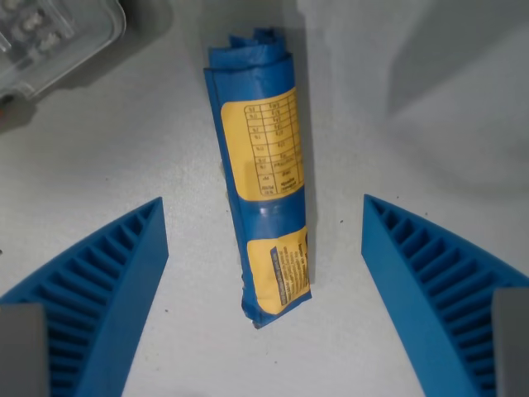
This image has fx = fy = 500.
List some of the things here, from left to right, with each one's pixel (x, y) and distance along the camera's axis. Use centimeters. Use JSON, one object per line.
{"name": "clear plastic container", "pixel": [41, 41], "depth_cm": 20.9}
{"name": "rolled blue plastic package", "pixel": [251, 88], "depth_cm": 21.4}

